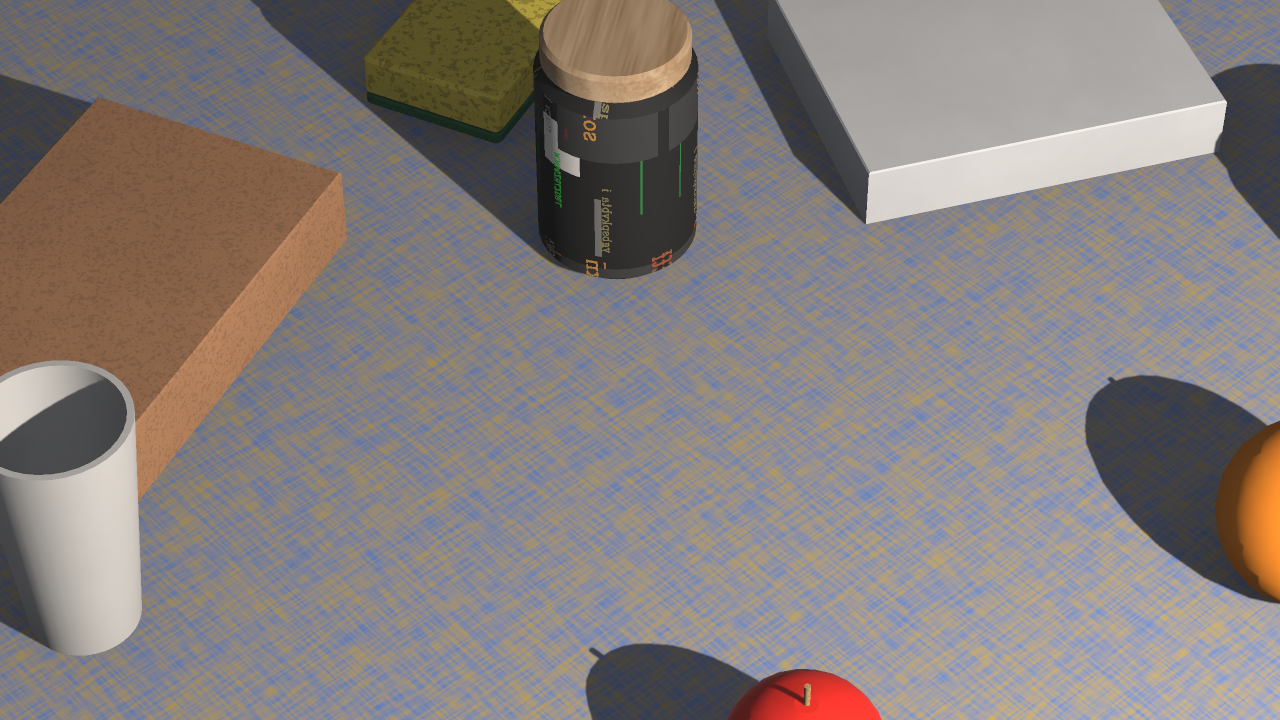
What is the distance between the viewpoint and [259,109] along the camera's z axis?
1.55 metres

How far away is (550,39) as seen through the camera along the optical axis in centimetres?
139.9

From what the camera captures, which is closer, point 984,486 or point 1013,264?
point 984,486

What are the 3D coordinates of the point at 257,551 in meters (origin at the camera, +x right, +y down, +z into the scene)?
(-0.161, 0.080, 1.346)

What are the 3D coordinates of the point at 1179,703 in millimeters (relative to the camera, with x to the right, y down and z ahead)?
(216, 138, 1286)

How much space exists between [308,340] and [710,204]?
0.20 meters

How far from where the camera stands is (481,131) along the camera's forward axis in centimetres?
153.2

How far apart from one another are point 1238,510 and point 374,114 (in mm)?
486

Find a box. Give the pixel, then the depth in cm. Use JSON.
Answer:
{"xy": [159, 261], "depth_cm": 141.4}

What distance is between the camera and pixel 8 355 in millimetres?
1372

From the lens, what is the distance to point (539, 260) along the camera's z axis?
4.839ft

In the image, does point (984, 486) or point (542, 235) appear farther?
point (542, 235)

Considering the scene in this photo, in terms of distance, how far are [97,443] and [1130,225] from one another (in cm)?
50.0

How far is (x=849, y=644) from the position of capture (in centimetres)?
130.9

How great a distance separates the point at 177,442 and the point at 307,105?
0.24 metres

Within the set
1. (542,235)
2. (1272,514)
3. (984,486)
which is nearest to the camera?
(1272,514)

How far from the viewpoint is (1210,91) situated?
1.51 m

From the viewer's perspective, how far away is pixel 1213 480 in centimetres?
137.4

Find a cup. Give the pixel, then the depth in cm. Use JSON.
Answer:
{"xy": [74, 511], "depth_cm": 123.6}
